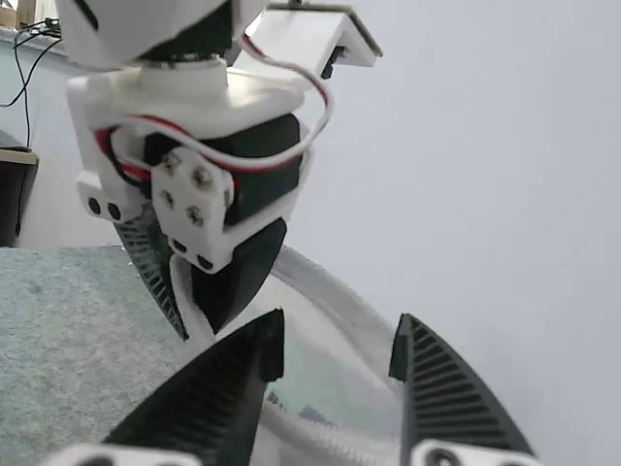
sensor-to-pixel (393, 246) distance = 47.4 centimeters.
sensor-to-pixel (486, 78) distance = 41.3 centimeters.
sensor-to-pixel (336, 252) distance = 51.8 centimeters.
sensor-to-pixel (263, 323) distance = 12.1 centimeters.
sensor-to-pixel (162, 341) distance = 44.7 centimeters.
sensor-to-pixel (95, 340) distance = 41.3 centimeters.
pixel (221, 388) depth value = 9.5 centimeters.
